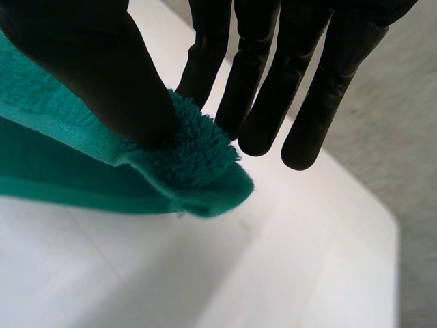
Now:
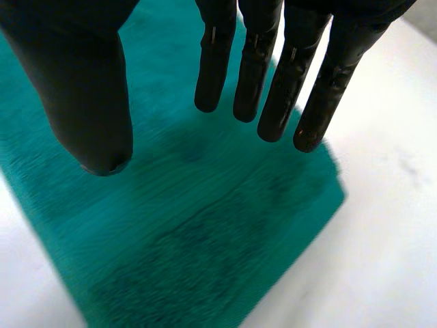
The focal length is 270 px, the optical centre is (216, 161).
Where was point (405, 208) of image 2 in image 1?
[233, 259]
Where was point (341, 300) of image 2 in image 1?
out of view
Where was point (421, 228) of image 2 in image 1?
[243, 276]
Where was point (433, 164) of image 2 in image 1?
[268, 221]
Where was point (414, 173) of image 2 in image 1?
[248, 230]
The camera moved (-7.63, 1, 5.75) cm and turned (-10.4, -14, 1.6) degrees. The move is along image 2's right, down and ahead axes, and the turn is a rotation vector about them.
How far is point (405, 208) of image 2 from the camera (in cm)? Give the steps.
In image 1: (233, 259)
Lens distortion: small
With the camera's turn undone = (233, 259) rotated by (10.4, 14, -1.6) degrees = (301, 208)
Parallax in x = 301 - 405 = -104 px
Pixels from centre = 301 - 216 = 85 px
Depth = (focal length × move right - pixels from centre × move ahead) / parallax = (270 × (-7.63) - 85 × 5.75) / (-104) = (-2060.1 - 488.75) / (-104) = -2548.85 / (-104) = 24.5 cm
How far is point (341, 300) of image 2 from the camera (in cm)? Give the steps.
In image 1: out of view, so can't triangulate
Estimated depth ≈ 17.9 cm
